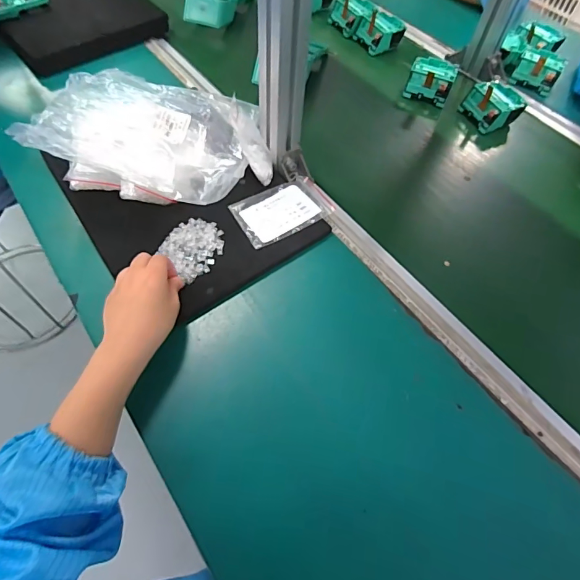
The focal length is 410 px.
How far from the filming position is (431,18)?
2.981ft

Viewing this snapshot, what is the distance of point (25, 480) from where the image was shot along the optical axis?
1.020 feet

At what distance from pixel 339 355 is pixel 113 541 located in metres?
0.256

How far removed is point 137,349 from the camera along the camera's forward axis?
0.384m

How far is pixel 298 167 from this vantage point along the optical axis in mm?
561

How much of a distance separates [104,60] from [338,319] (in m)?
0.622

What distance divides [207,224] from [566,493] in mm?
453

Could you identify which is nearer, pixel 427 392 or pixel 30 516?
pixel 30 516

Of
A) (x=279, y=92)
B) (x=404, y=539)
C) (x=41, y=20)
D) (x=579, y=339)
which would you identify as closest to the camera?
(x=404, y=539)

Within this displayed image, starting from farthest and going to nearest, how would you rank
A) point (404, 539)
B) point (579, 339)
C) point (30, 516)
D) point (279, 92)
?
1. point (579, 339)
2. point (279, 92)
3. point (404, 539)
4. point (30, 516)

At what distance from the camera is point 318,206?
0.520 meters

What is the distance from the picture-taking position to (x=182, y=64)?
2.245 feet

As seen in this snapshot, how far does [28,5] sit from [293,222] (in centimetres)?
66.0

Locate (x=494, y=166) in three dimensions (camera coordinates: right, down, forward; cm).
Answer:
(31.6, -19.2, 61.5)

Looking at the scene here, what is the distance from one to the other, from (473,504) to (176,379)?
0.306 meters

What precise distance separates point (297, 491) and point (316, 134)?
0.522 m

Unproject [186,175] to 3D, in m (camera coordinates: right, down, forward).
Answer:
(-0.124, -0.138, 0.482)

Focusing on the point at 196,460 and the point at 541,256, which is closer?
the point at 196,460

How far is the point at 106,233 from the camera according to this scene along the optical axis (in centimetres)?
49.7

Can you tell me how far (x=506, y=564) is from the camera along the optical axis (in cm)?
37.2

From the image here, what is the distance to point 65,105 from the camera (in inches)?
19.58

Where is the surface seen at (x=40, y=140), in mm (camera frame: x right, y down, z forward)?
(-281, -169, 451)

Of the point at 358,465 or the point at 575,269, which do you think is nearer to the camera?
the point at 358,465
